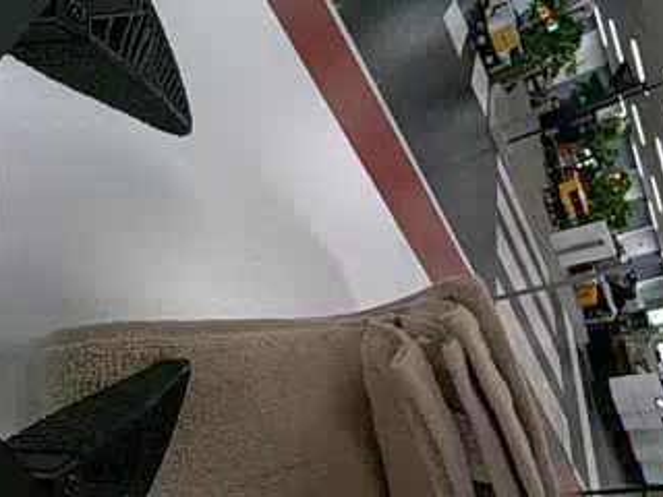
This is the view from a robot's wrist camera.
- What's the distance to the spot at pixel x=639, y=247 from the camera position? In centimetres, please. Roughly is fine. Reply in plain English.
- The z-distance from the camera to the spot at pixel x=639, y=247 is 743 centimetres.
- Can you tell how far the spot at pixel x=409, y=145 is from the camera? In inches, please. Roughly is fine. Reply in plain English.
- From where the picture was taken, the spot at pixel x=409, y=145 is about 122 inches away.
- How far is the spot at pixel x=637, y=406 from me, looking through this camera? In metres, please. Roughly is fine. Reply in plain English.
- The camera is separated from the spot at pixel x=637, y=406 by 6.31 metres.
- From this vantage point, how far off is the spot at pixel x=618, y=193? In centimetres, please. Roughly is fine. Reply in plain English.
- The distance between the lens and the spot at pixel x=618, y=193 is 763 centimetres.
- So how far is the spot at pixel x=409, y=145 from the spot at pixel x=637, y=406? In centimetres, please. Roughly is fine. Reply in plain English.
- From the spot at pixel x=409, y=145 to the spot at pixel x=637, y=406 it is 600 centimetres.
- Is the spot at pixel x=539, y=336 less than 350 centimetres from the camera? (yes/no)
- No
